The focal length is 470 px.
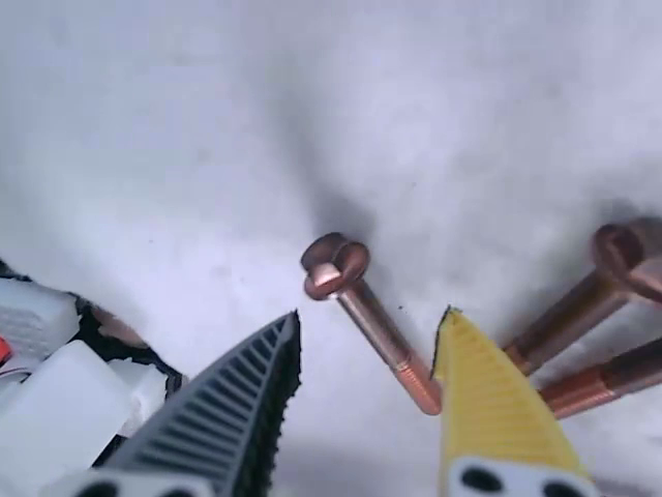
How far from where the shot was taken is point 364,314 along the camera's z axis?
136 millimetres

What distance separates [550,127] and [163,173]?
0.108 m

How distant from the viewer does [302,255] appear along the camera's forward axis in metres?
0.133

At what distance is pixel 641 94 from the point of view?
9.0cm

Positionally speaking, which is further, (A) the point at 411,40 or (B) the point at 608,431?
(B) the point at 608,431

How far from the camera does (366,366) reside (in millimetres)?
167

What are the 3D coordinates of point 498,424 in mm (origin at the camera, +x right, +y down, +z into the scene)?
(31, 33, 88)

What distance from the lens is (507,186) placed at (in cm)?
11.0

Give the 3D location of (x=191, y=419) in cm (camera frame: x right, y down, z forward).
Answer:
(-2.7, 3.2, 8.9)

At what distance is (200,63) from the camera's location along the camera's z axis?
0.389 feet

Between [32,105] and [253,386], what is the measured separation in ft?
0.385

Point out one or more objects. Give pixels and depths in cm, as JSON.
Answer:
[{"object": "copper bolt", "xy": [368, 311], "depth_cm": 13.6}]

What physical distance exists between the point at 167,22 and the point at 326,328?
0.103 m

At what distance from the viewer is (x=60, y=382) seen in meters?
0.189

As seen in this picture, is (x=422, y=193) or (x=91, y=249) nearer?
(x=422, y=193)

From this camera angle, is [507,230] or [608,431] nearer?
[507,230]

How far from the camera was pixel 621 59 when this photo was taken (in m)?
0.088

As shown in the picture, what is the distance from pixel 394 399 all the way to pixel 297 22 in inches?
5.09
